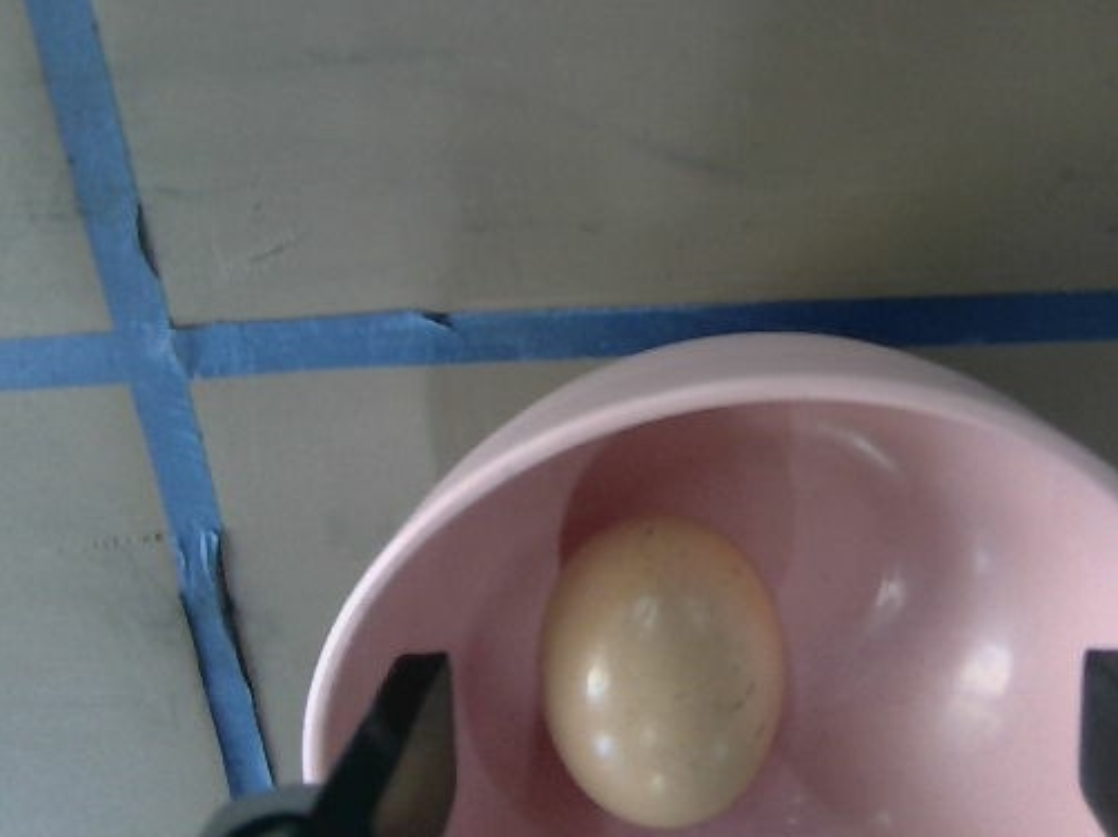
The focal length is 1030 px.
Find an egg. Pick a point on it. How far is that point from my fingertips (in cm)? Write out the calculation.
Where the fingertips would meet: at (760, 676), depth ≈ 16.0 cm
Egg: at (662, 637), depth ≈ 16.9 cm
Ahead = object depth − fingertip depth = 16.9 − 16.0 = 0.9 cm
Right of the fingertips ≈ -1.5 cm
Down from the fingertips ≈ -0.3 cm
Total distance = √(ahead² + right² + down²) = √(0.9² + (-1.5)² + (-0.3)²) = 1.8 cm
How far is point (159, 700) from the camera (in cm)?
20.8
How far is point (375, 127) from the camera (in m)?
0.165
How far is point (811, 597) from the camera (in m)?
0.192
